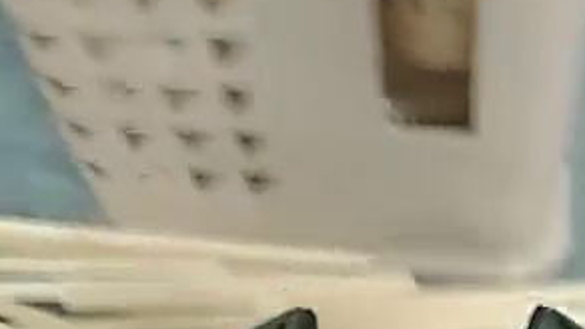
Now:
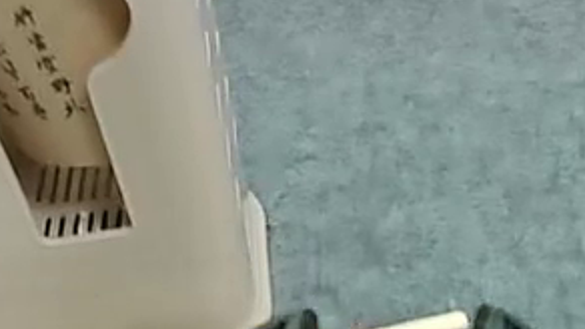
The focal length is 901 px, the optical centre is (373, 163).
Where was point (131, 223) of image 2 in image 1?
[472, 128]
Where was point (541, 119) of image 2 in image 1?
out of view
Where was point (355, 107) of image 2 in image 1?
out of view
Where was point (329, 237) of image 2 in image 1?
out of view
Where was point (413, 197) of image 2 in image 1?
out of view
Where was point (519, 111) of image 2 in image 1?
out of view
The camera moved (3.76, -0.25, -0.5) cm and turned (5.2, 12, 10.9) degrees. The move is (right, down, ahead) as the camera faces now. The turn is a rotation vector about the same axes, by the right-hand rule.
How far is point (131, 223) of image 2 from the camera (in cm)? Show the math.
In image 1: (472, 128)
Lens distortion: small
Corrected for the turn = (472, 128) rotated by (-5.2, -12, -10.9) degrees = (283, 210)
Shift in x = 283 - 131 = 152 px
Pixels from centre = 283 - 373 = -90 px
Depth = (focal length * move right - pixels from centre * move ahead) / shift = (901 * 3.76 - (-90) * (-0.5)) / 152 = (3387.76 - 45) / 152 = 3342.76 / 152 = 22.0 cm
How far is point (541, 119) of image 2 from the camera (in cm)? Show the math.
In image 1: out of view, so can't triangulate
Depth: about 33.3 cm
